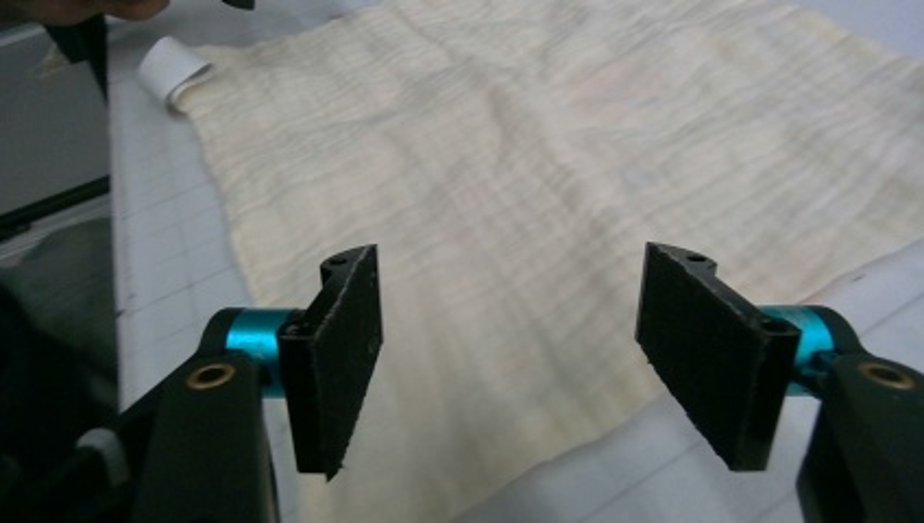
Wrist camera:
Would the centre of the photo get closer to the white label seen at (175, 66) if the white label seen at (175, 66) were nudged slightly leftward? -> no
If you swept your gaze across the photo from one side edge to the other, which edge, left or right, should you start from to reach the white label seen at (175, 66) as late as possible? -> right
